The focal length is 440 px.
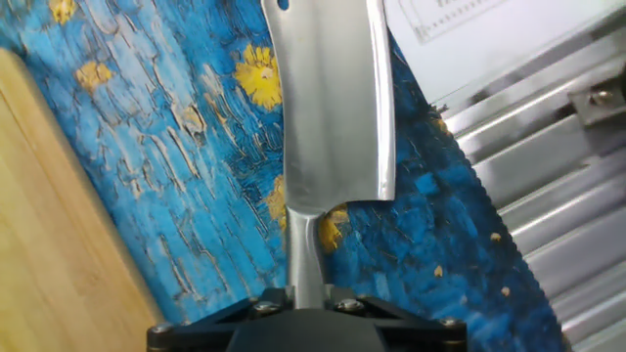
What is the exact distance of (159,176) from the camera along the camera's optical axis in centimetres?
32.0

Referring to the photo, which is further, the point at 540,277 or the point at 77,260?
the point at 540,277

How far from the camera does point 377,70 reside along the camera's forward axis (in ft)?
1.04

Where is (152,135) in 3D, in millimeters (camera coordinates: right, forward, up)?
(-118, 319, 26)

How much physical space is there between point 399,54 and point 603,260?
0.22 metres

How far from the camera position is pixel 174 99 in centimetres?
32.0

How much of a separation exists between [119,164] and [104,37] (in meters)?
0.09

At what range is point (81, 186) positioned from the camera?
1.001 feet

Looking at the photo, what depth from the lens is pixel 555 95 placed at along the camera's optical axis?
0.33m

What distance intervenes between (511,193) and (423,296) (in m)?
0.10

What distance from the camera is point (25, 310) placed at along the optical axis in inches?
11.97

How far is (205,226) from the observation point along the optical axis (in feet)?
1.05

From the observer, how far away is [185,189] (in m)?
0.32

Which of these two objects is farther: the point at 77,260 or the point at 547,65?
the point at 547,65

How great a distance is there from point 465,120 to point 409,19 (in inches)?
3.33

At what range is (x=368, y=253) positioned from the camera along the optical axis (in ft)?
1.07

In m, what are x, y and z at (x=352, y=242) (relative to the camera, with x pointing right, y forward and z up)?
(0.027, 0.324, -0.052)

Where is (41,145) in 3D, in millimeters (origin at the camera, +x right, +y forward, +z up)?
(-188, 304, 18)

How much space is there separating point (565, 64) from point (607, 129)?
0.06 meters

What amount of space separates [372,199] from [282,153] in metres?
0.07
